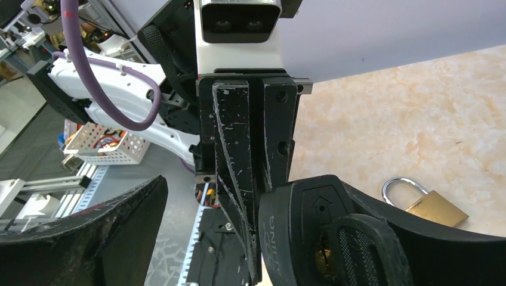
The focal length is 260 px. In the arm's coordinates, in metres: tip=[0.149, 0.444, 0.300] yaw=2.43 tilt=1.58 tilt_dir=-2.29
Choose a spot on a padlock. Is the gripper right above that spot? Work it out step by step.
Padlock: at (432, 208)
Where the gripper would land: (251, 188)
Gap right in the picture ≈ 0.167 m
Gap up in the picture ≈ 0.077 m (measured in the arm's xy plane; from this camera angle, the point appears below the landing spot)
Picture right, in the arm's axes = (cos(yaw), sin(yaw)) = (cos(2.43), sin(2.43)) = (-0.757, 0.653)
Picture up, in the arm's axes = (-sin(yaw), cos(yaw)) = (-0.653, -0.757)
Move = gap right × picture right + gap up × picture up = 0.167 × (-0.757, 0.653) + 0.077 × (-0.653, -0.757) = (-0.177, 0.051) m
New position = tip + move = (0.149, 0.444) + (-0.177, 0.051) = (-0.028, 0.495) m
Length of the move = √((-0.177)² + 0.051²) = 0.184 m
Lined up (within 0.02 m)? 0.184 ≥ 0.02, so no
